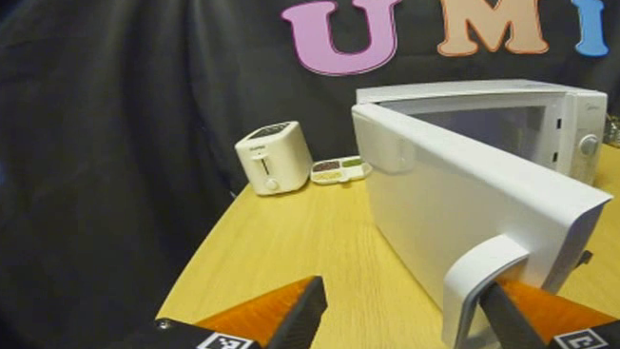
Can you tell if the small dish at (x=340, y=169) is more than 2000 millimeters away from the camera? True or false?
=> False
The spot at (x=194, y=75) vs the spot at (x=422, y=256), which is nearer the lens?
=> The spot at (x=422, y=256)
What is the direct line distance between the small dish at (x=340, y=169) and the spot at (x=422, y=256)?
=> 468 millimeters
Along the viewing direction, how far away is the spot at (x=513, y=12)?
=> 572 millimeters
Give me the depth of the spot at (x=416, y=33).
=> 658 millimeters
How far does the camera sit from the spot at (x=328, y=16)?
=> 675 millimeters
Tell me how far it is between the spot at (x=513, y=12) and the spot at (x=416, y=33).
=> 296 millimeters
